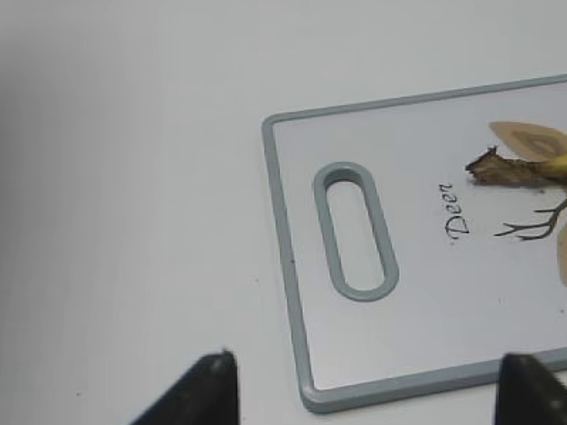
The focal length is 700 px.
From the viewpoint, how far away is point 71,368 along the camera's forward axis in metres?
0.393

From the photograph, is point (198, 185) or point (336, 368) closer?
point (336, 368)

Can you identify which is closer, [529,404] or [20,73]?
[529,404]

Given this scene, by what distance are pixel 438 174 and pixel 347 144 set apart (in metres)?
0.067

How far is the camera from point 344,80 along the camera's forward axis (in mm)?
531

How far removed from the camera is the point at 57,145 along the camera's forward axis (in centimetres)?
51.1

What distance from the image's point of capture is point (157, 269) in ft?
1.416

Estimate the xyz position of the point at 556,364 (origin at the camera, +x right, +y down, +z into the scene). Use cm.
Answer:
(14.5, 8.1, 36.0)

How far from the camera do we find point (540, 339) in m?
0.369

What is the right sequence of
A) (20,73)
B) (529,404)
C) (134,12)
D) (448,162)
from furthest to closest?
(134,12) > (20,73) > (448,162) > (529,404)

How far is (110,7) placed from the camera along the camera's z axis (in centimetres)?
61.7

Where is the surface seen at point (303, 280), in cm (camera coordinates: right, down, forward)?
(1.2, 4.0, 41.1)

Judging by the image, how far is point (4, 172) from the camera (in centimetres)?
49.7

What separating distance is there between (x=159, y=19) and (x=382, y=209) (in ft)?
0.924

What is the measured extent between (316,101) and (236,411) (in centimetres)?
41.9

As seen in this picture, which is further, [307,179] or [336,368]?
[307,179]

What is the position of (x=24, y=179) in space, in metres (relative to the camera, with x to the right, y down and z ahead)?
(-0.172, -0.022, 0.491)

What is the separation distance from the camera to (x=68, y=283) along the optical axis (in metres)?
0.431

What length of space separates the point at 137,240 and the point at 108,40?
21.5cm

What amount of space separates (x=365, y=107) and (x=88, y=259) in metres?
0.215

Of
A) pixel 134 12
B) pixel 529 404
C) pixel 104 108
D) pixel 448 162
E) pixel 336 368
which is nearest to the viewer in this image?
pixel 529 404

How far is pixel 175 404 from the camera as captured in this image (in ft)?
0.324

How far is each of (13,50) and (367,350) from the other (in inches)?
15.45
